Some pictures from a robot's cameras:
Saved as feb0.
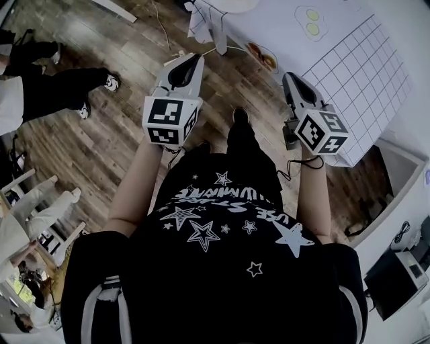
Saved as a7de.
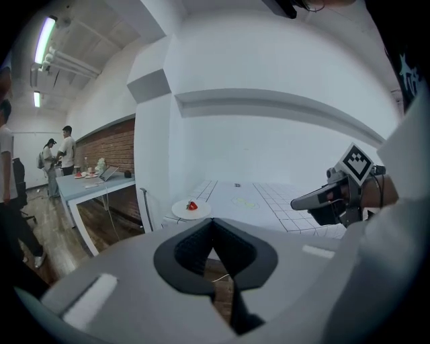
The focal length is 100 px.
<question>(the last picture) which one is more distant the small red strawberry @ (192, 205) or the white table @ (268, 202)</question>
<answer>white table</answer>
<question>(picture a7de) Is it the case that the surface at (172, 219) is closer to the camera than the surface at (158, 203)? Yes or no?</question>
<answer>Yes</answer>
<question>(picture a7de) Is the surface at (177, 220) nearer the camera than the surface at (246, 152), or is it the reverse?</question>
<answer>surface at (177, 220)</answer>
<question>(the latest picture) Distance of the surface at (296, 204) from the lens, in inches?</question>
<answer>6.5</answer>
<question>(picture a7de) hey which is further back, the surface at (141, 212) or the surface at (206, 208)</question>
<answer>surface at (141, 212)</answer>
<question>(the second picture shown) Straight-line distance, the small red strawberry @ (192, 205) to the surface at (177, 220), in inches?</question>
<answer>3.3</answer>
